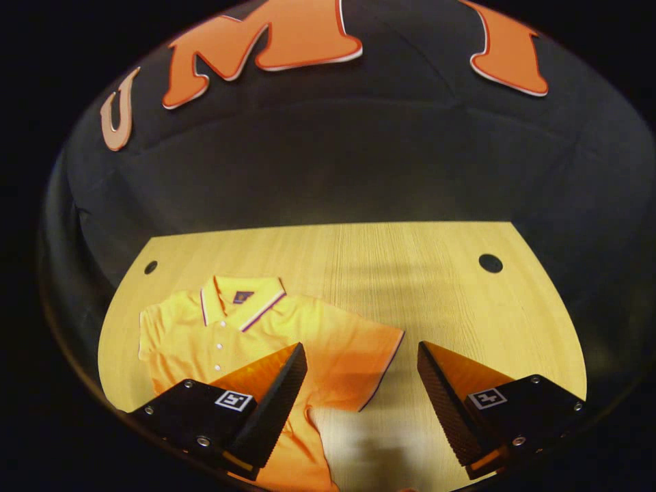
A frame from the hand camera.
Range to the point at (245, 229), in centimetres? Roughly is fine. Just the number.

52

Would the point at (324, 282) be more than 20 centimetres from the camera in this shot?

Yes

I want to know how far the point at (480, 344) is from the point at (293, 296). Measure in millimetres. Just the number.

297

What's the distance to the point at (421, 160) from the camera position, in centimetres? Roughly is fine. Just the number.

32

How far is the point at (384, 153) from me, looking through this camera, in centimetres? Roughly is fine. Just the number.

32

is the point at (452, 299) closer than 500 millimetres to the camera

Yes

